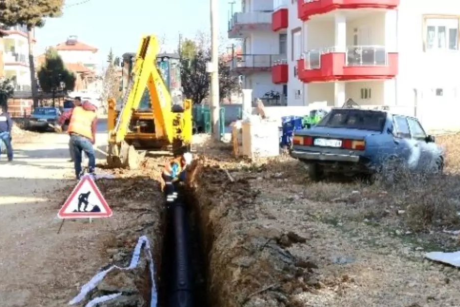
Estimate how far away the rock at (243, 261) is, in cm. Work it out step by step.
Opposite edges: (231, 260), (255, 261)
Real size ~ 27.1 cm
Size in pixels = sqrt((255 - 231)**2 + (261 - 260)**2) = 24 px
Focal length ~ 640 px
Depth = focal length * real size / size in pixels = 640 * 27.1 / 24 = 722.7 cm
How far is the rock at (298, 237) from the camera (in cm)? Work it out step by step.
Opposite edges: (286, 233), (305, 242)
Real size ~ 26.0 cm
Size in pixels = sqrt((305 - 286)**2 + (242 - 233)**2) = 21 px
Depth = focal length * real size / size in pixels = 640 * 26.0 / 21 = 792.4 cm
